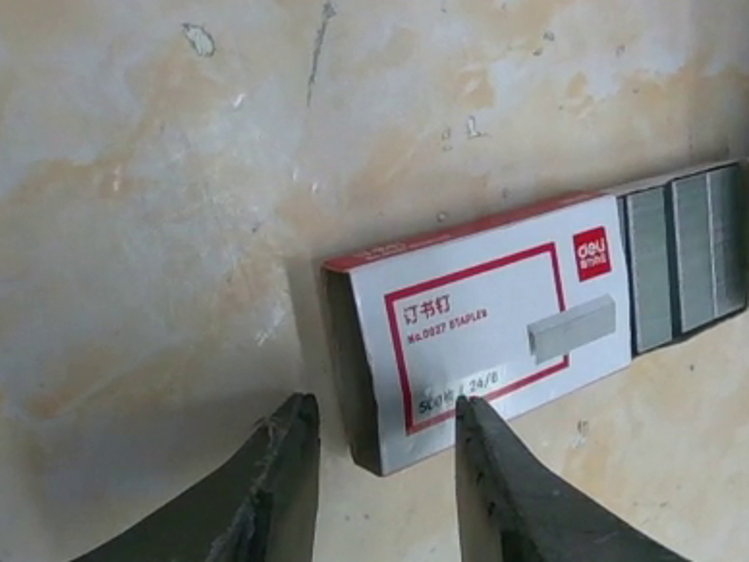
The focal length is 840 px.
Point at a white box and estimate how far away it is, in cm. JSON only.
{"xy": [481, 309], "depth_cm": 15.8}
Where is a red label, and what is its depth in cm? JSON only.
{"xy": [589, 242], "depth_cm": 17.3}
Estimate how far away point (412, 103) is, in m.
0.16
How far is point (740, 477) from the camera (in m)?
0.23
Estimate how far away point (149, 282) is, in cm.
13.5
